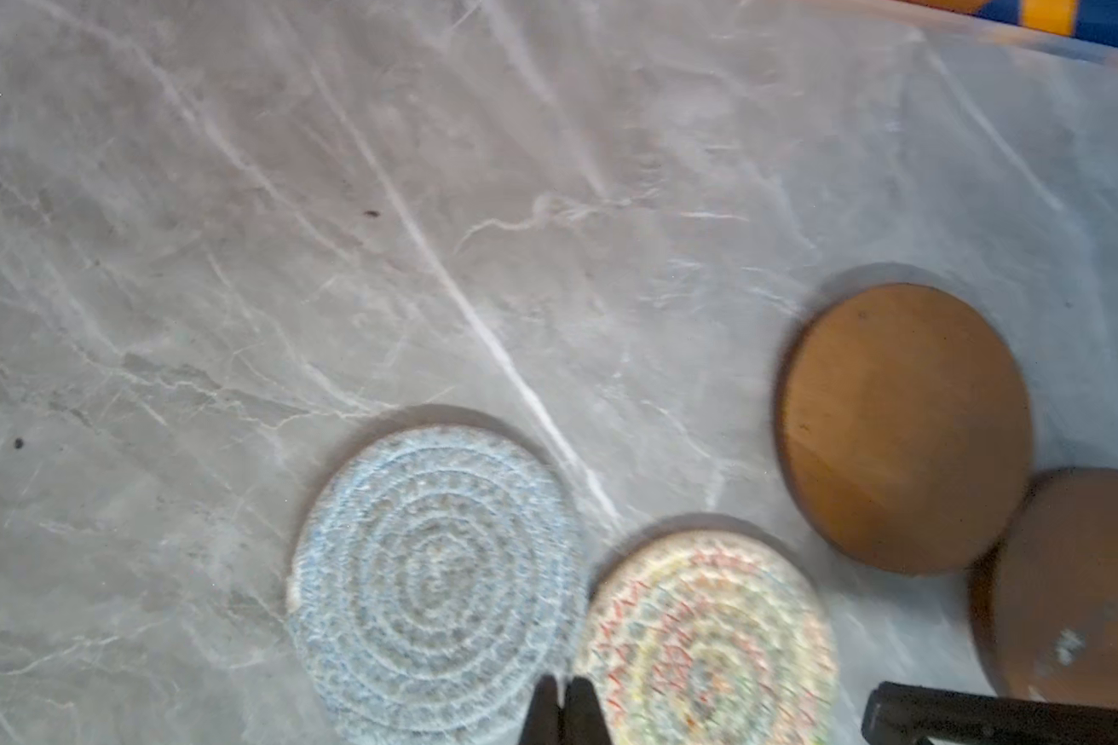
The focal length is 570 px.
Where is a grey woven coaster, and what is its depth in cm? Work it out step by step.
Location: (435, 591)
Endpoints: (285, 602), (583, 581)
Size in the image = sqrt((583 - 285)^2 + (602 - 581)^2) = 299 px
True size ≈ 10.2 cm
Distance = focal length * true size / size in the image = 570 * 10.2 / 299 = 19.4 cm
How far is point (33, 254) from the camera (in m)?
0.201
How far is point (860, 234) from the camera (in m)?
0.247
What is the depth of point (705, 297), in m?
0.234
